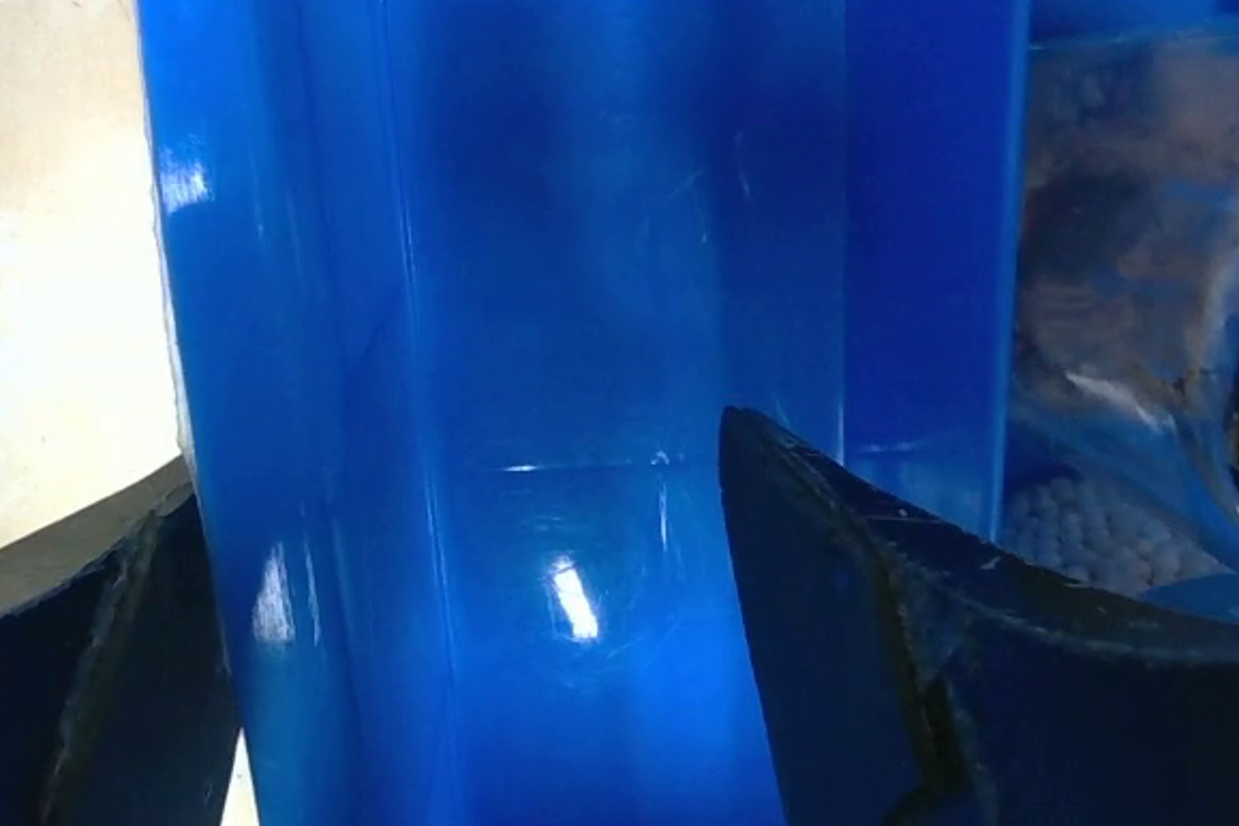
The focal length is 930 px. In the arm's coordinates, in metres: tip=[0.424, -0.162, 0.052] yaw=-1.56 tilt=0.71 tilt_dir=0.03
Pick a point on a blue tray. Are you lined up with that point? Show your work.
Blue tray: pixel (589, 50)
Spot straight below the gripper: (504, 389)
Offset right in the picture ≈ 0.015 m
Offset up in the picture ≈ 0.062 m
Picture right, in the arm's axes = (cos(yaw), sin(yaw)) = (cos(-1.56), sin(-1.56)) = (0.011, -1.000)
Picture up, in the arm's axes = (-sin(yaw), cos(yaw)) = (1.000, 0.011)
Move = offset right × picture right + offset up × picture up = 0.015 × (0.011, -1.000) + 0.062 × (1.000, 0.011) = (0.062, -0.014) m
New position = tip + move = (0.424, -0.162) + (0.062, -0.014) = (0.486, -0.176) m
Distance to move = √(0.062² + (-0.014)²) = 0.064 m
Lined up (within 0.02 m)? 0.064 ≥ 0.02, so no
